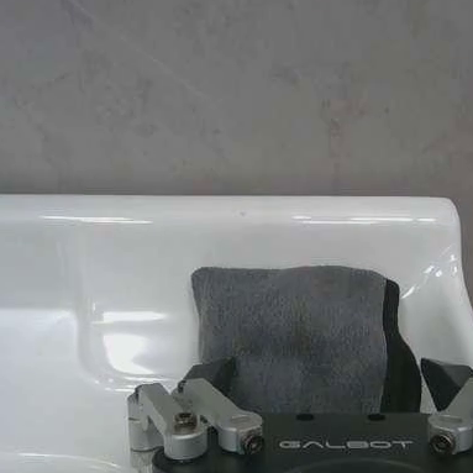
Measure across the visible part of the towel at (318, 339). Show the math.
Real span ~ 9.6 cm
Opposite edges: (198, 341), (401, 339)
Apparent span = sqrt((401 - 198)**2 + (341 - 339)**2) = 203 px
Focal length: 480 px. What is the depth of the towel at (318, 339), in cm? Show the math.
Distance from the camera = focal length * real span / apparent span = 480 * 9.6 / 203 = 22.7 cm
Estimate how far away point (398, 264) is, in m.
0.27
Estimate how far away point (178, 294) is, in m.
0.27
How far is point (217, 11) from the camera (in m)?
0.22
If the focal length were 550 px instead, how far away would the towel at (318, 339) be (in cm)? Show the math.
Distance from the camera = focal length * real span / apparent span = 550 * 9.6 / 203 = 26.0 cm
